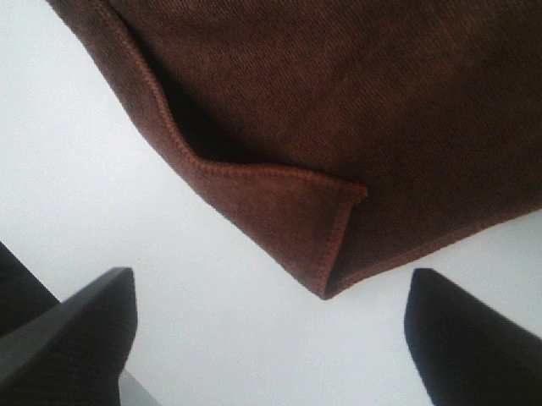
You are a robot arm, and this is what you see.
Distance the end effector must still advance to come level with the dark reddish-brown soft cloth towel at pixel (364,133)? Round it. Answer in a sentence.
For the fingertips to be even with the dark reddish-brown soft cloth towel at pixel (364,133), the arm must advance 1 in.

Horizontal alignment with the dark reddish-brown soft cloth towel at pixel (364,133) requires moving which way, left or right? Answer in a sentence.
The dark reddish-brown soft cloth towel at pixel (364,133) is positioned to the gripper's right.

